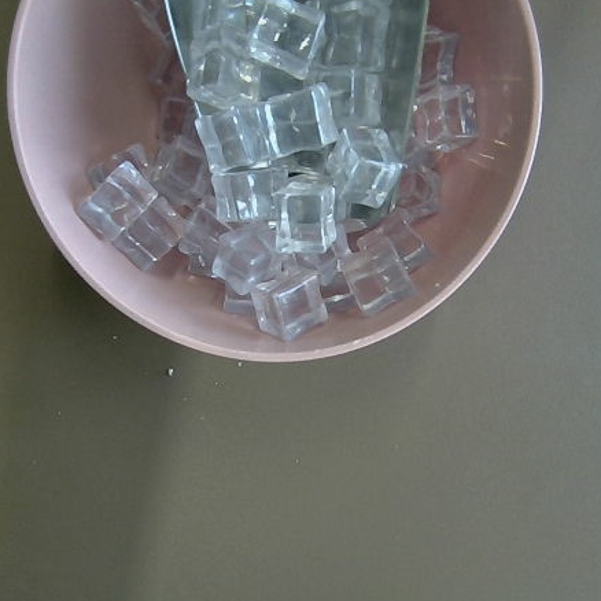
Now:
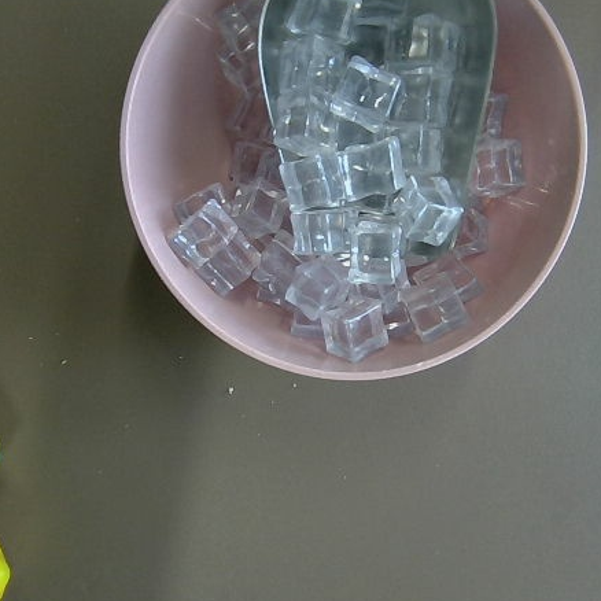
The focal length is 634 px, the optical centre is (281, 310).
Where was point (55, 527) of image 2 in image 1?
out of view
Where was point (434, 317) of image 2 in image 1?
[378, 287]
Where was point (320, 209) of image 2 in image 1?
[243, 169]
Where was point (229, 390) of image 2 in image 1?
[169, 371]
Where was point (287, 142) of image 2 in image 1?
[203, 92]
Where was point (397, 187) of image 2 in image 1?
[325, 141]
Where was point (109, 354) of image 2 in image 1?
[36, 336]
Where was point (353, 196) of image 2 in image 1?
[279, 154]
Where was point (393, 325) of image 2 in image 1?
[337, 298]
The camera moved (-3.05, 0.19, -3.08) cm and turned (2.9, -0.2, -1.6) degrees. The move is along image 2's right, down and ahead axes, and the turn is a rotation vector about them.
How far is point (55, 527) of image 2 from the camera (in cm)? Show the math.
In image 1: out of view, so can't triangulate
Depth: about 38.0 cm
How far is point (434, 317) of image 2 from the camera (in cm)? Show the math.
In image 1: (378, 287)
Lens distortion: small
With the camera's turn undone = (378, 287) rotated by (-2.9, 0.2, 1.6) degrees = (380, 322)
Disparity in x = 380 - 434 = -54 px
Pixels from centre = 380 - 281 = 99 px
Depth = (focal length * move right - pixels from centre * move ahead) / disparity = (634 * (-3.05) - 99 * (-3.08)) / (-54) = (-1933.7 - (-304.92)) / (-54) = -1628.78 / (-54) = 30.2 cm
